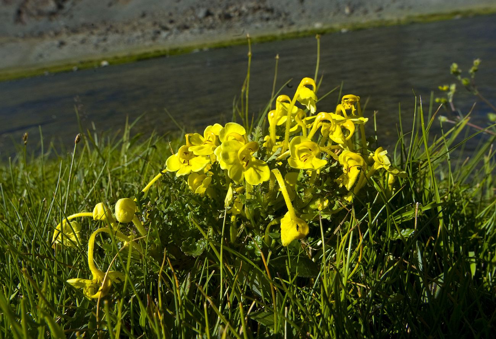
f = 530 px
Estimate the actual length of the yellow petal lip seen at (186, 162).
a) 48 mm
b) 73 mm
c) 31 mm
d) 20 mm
d
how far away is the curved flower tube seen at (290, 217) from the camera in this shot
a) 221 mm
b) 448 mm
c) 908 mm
a
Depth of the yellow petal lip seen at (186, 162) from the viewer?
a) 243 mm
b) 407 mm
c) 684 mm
a
